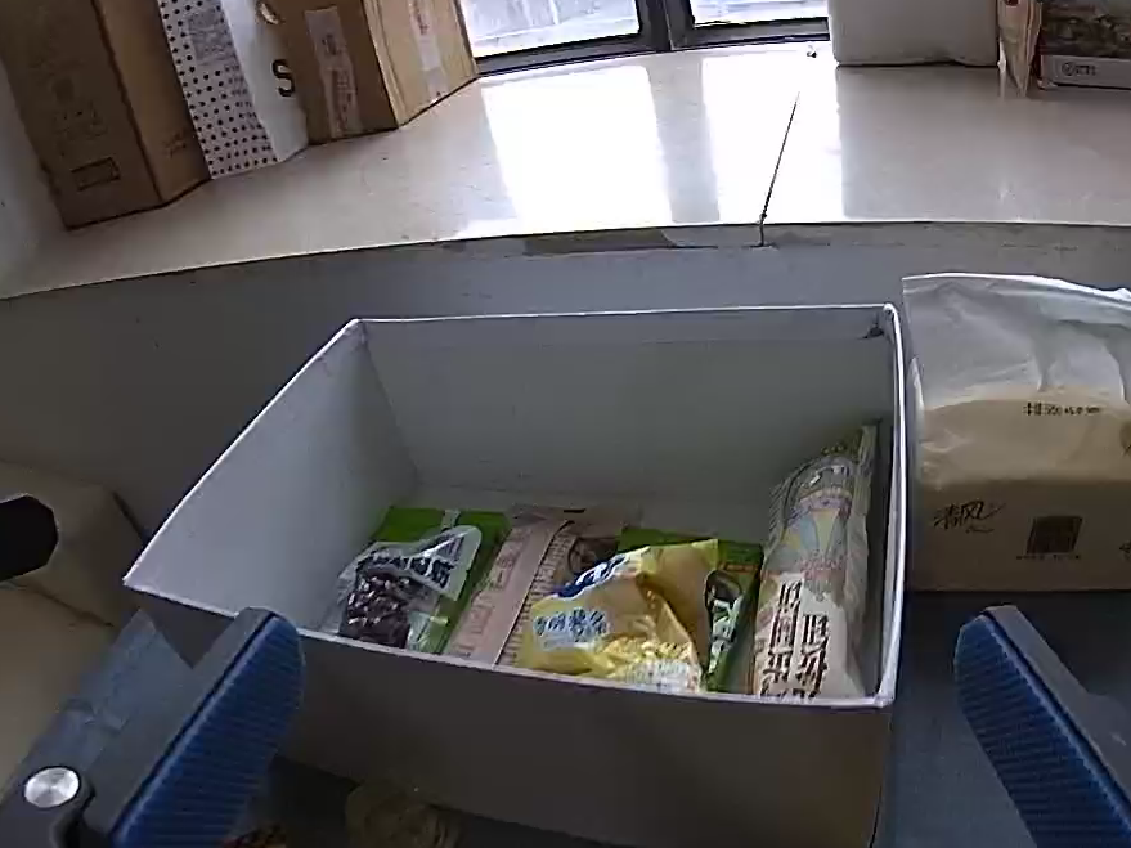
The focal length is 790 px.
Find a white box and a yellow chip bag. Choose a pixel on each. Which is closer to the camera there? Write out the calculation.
White box: at (674, 420), depth ≈ 39.6 cm
Yellow chip bag: at (632, 617), depth ≈ 28.4 cm
Comparison: 28.4 < 39.6
Closer to the camera: yellow chip bag
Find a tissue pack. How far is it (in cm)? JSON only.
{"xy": [1060, 472], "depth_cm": 29.1}
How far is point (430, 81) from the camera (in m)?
0.851
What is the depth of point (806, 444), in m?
0.382
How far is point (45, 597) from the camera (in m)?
0.847
